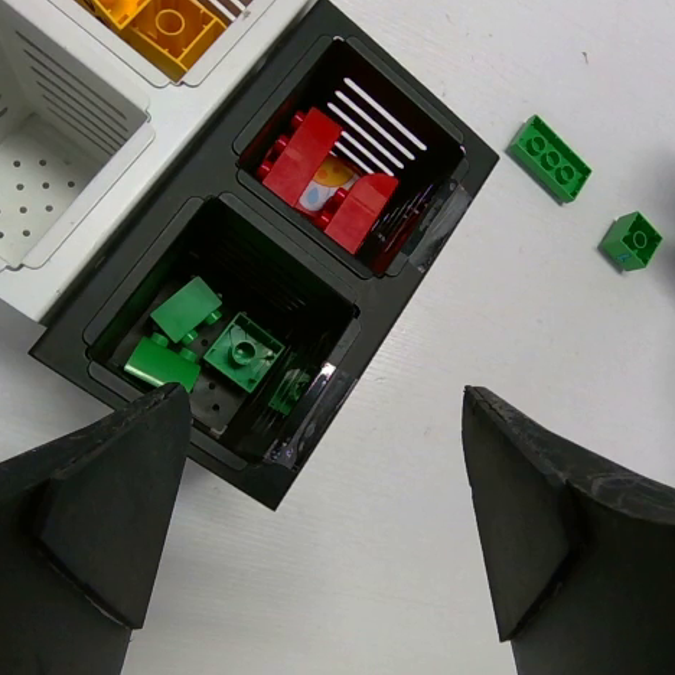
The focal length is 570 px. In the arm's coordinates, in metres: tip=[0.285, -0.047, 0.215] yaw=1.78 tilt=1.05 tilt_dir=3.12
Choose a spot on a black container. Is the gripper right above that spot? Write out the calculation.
Black container: at (153, 243)
Spot straight below the gripper: (218, 400)
Gap right in the picture ≈ -0.042 m
Gap up in the picture ≈ 0.057 m
Picture right, in the arm's axes = (cos(yaw), sin(yaw)) = (cos(1.78), sin(1.78)) = (-0.208, 0.978)
Picture up, in the arm's axes = (-sin(yaw), cos(yaw)) = (-0.978, -0.208)
Move = gap right · picture right + gap up · picture up = -0.042 · (-0.208, 0.978) + 0.057 · (-0.978, -0.208) = (-0.047, -0.053) m
Goal = tip + move = (0.285, -0.047) + (-0.047, -0.053) = (0.238, -0.100) m
Length of the move = √((-0.047)² + (-0.053)²) = 0.071 m
Lined up (within 0.02 m)? 0.071 ≥ 0.02, so no
